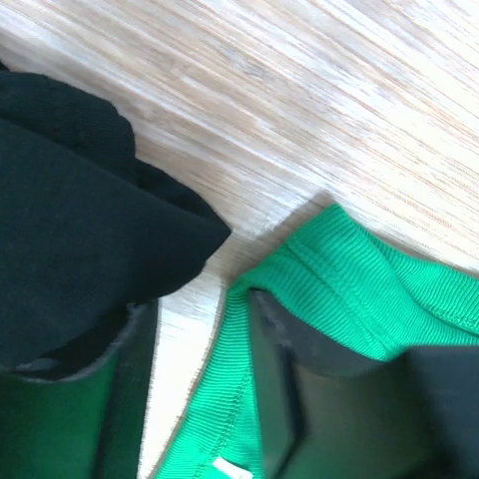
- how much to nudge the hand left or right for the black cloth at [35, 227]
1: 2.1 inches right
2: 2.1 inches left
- 2
